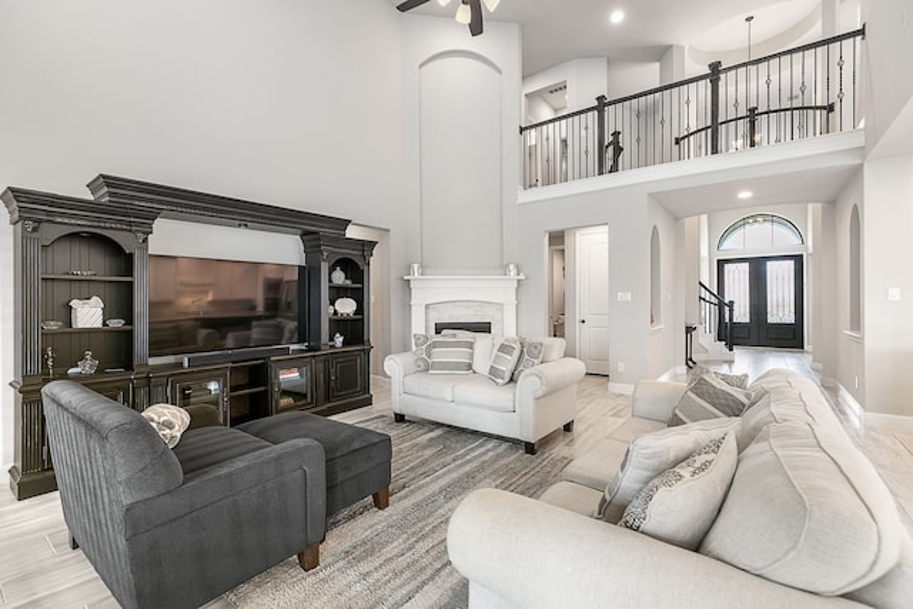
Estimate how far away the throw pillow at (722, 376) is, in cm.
241.8
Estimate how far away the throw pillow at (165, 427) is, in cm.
209.6
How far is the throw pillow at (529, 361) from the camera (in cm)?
367.0
